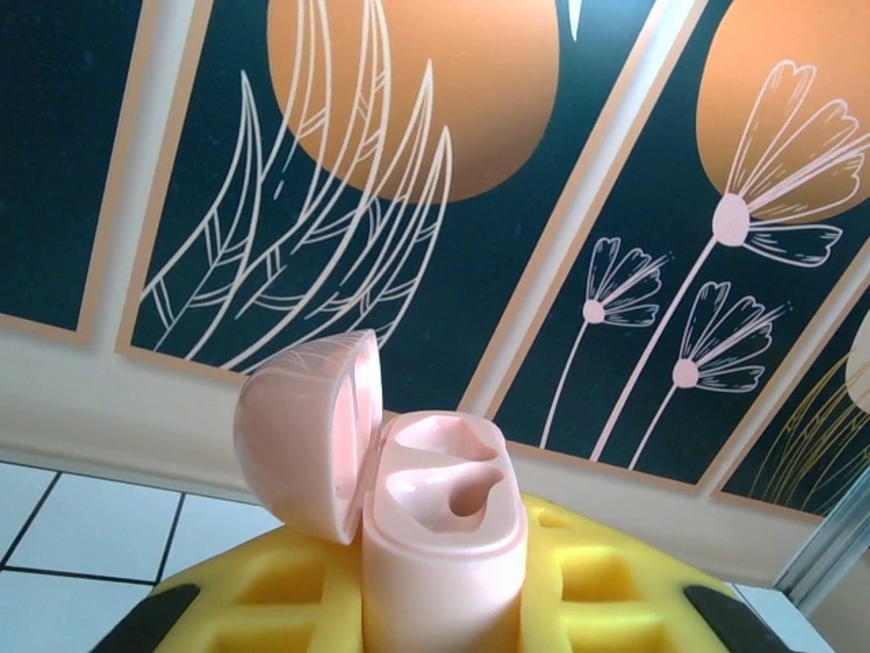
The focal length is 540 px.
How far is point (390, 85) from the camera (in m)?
0.415
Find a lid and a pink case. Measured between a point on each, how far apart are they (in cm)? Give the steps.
Lid: at (309, 408), depth: about 6.2 cm
Pink case: at (427, 482), depth: about 7.5 cm
Offset across the image: about 1.8 cm
Depth offset = 7.5 - 6.2 = 1.3 cm
Total distance = sqrt(offset across the image^2 + depth offset^2) = sqrt(1.8^2 + 1.3^2) = 2.2 cm
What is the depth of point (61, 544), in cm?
39.7
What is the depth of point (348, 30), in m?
0.394
